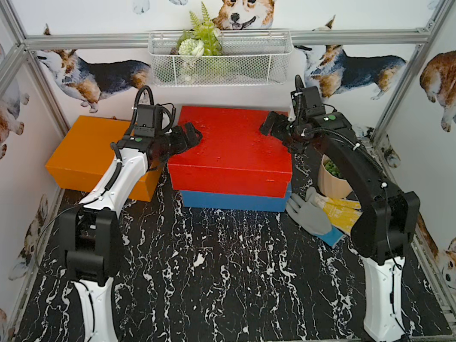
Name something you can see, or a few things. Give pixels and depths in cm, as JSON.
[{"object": "white wire mesh basket", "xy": [260, 57], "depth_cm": 85.7}, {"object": "blue sponge under gloves", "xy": [334, 236], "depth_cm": 97.4}]
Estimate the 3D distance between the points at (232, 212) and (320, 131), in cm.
45.9
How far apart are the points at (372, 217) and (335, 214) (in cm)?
48.3
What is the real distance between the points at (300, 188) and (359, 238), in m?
0.503
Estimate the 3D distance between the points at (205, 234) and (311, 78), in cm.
63.2
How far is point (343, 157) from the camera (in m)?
0.632
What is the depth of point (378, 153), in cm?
126.7
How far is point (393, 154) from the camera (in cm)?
119.0
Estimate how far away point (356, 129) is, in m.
1.247
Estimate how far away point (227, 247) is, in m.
0.957
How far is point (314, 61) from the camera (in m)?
1.039
